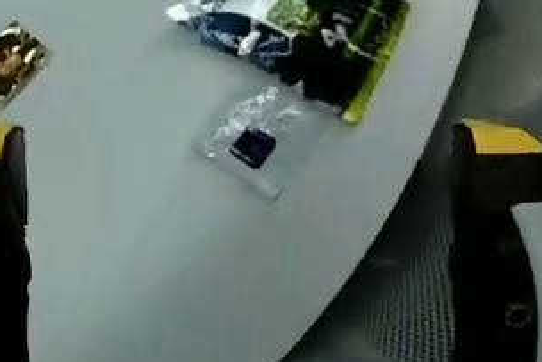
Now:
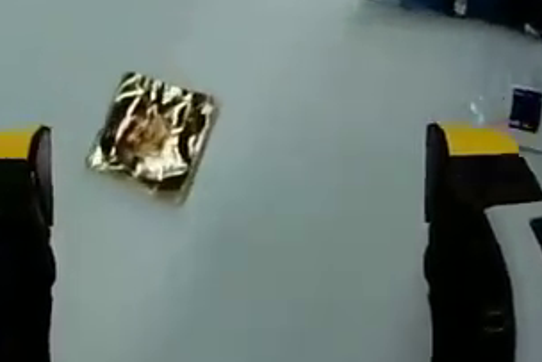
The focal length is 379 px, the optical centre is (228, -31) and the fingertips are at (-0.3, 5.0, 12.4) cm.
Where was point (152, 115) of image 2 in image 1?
[15, 52]
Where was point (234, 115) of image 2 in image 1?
[57, 67]
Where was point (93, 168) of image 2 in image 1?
out of view
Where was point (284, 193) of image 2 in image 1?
[58, 126]
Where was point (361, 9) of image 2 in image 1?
[172, 32]
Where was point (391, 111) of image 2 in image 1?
[143, 110]
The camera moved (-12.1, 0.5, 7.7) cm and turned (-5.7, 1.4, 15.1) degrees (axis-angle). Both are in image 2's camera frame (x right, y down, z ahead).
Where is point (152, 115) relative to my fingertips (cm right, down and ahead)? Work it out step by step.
Same point in image 1: (15, 52)
Lens distortion: too large to triangulate
Depth ≈ 19.9 cm
Right of the camera ≈ -4.3 cm
Down from the camera ≈ 8.3 cm
Offset = (right, down, depth) − fingertips = (-4.3, 8.3, 19.9) − (-0.3, 5.0, 12.4) = (-4.0, 3.3, 7.5) cm
Between the fingers? no
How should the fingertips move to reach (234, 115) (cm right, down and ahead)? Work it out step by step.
Same point in image 1: (57, 67)
Lens distortion: too large to triangulate
Depth ≈ 19.0 cm
Right of the camera ≈ 0.3 cm
Down from the camera ≈ 7.7 cm
Offset = (right, down, depth) − fingertips = (0.3, 7.7, 19.0) − (-0.3, 5.0, 12.4) = (0.6, 2.7, 6.6) cm
Between the fingers? no
